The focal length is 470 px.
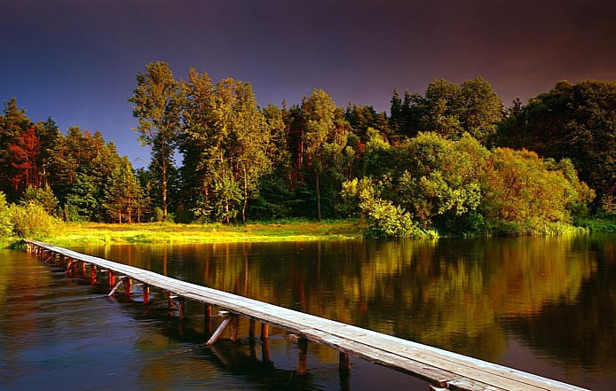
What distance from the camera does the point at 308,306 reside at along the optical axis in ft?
45.7

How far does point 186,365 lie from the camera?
28.5 ft

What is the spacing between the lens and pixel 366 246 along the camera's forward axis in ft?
117

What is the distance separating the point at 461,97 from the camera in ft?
258

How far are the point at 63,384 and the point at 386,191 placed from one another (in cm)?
4060

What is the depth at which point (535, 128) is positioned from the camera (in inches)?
2448

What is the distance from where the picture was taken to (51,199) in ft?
193

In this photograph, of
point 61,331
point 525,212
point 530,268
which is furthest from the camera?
point 525,212

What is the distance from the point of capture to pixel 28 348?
10.0 metres

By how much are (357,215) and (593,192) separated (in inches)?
1120

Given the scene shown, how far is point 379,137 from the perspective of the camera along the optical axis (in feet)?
194

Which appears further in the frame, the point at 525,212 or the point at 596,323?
the point at 525,212

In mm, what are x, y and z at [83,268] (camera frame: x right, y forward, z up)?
(-10445, 22031, -3392)

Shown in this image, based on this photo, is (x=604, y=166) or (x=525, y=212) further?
(x=604, y=166)

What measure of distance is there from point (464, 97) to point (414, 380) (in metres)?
77.3

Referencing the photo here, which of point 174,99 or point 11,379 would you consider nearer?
point 11,379

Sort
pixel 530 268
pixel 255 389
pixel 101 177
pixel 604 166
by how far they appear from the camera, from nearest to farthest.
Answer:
pixel 255 389 → pixel 530 268 → pixel 604 166 → pixel 101 177

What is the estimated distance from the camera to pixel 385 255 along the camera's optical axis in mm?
28766

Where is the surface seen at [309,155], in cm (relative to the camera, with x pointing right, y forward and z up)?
(18, 6431, 543)

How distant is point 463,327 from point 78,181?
60.7m

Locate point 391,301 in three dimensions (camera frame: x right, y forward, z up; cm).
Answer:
(260, 1468, -331)

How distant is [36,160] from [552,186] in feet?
223

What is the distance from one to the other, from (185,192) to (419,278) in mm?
50931
